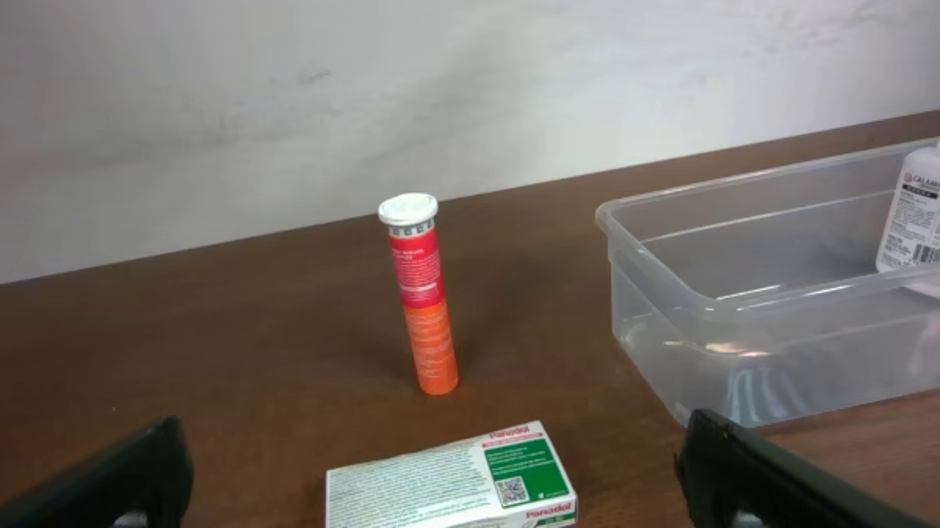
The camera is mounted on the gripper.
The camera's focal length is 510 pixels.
How much more forward travel do the fingers need to be level with the white bottle, in cm? A rough figure will do. 26 cm
How far is the white bottle displaced sideways from the gripper fingers, in cm? A rough figure will do. 33 cm right
L/R offset to the box near (771, 334) from the tips, in cm? A rough figure will do. 16 cm right
How deep is the box near (771, 334) relative to the fingertips, in the gripper's pointing direction, in cm? A rough figure will do. 13 cm
